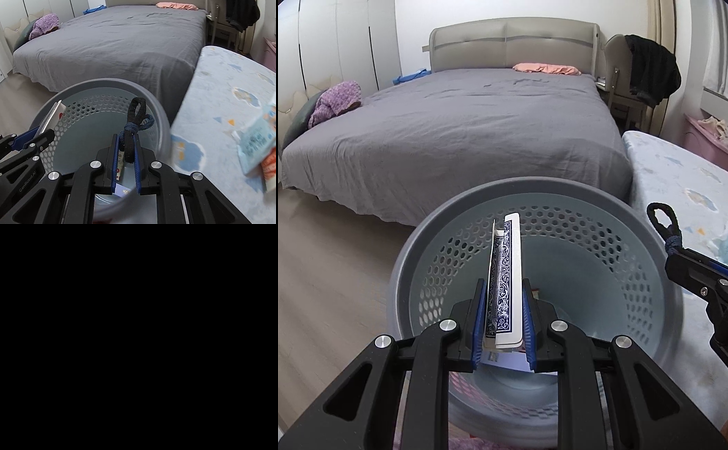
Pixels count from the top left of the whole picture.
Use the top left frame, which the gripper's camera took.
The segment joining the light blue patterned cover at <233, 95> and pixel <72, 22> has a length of 1581 mm.
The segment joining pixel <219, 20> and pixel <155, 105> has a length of 1499 mm.
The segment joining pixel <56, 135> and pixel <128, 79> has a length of 235 mm.
